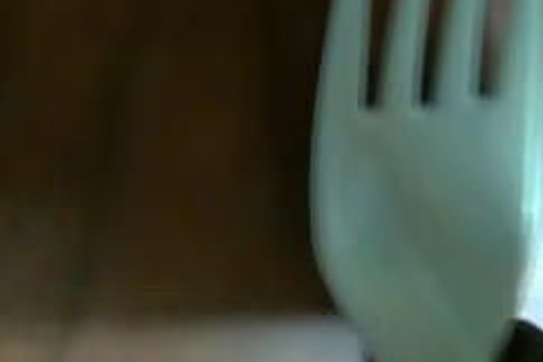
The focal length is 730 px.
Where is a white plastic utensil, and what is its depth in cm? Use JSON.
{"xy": [425, 164], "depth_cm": 8.3}
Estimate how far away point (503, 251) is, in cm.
8.7
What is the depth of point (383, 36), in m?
0.079
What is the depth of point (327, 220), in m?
0.086
